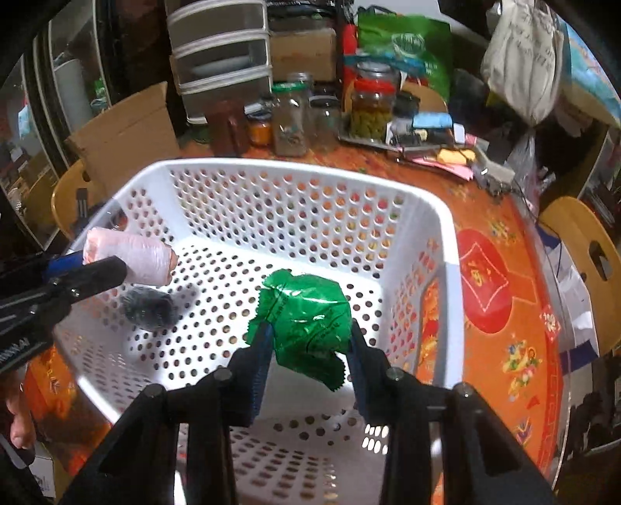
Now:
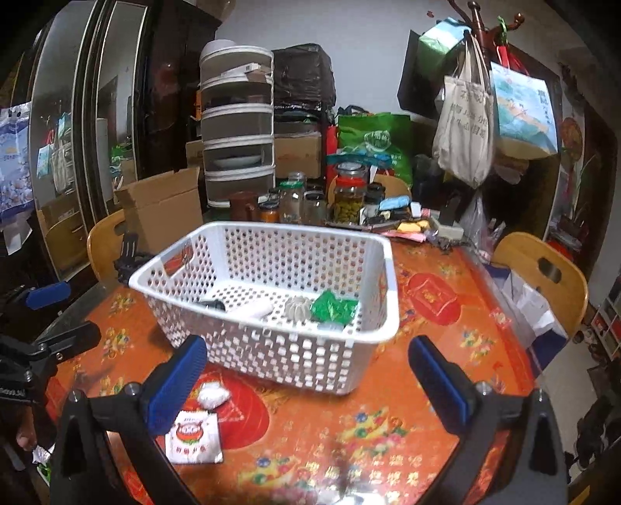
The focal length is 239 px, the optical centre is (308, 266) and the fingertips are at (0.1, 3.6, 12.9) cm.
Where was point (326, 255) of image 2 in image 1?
[330, 213]
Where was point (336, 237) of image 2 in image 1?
[350, 185]
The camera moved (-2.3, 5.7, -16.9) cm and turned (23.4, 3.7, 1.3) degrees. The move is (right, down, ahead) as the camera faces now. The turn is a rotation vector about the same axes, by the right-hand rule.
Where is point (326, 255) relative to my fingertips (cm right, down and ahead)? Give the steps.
Match in image 1: (330, 213)
Lens distortion: small
Without the rotation = (330, 213) rotated by (-23.4, -3.7, -1.3) degrees = (314, 312)
Disparity in y = 312 − 255 = 57 px
Pixels from centre = 312 − 266 = 46 px
Depth = (focal length × move down − pixels from centre × move ahead) / disparity = (239 × 5.7 − 46 × (-16.9)) / 57 = (1362.3 − (-777.4)) / 57 = 2139.7 / 57 = 37.5 cm
Right of the camera = (x − centre x) × depth / focal length = (326 − 308) × 37.5 / 239 = 2.8 cm
Down from the camera = (y − centre y) × depth / focal length = (255 − 266) × 37.5 / 239 = -1.7 cm
Offset = (right, down, depth) − fingertips = (2.8, -1.7, 37.5) − (0.1, 3.6, 12.9) = (2.7, -5.3, 24.6) cm
Would the fingertips close on that exact spot? no
